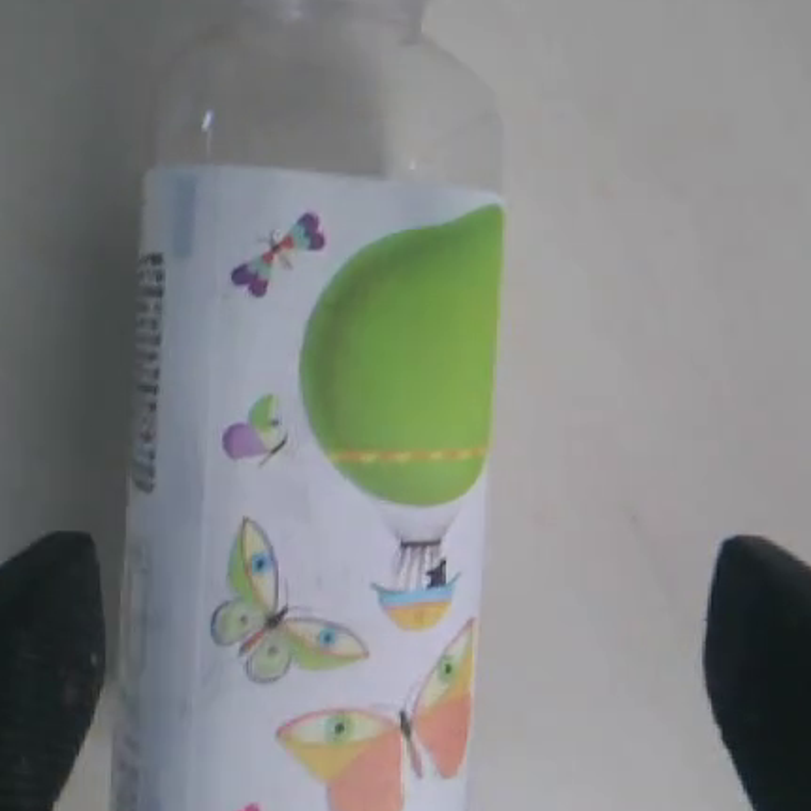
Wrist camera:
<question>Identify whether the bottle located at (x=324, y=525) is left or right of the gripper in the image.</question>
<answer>Left for the bottle located at (x=324, y=525).</answer>
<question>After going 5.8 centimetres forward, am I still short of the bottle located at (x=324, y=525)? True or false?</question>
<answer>False</answer>
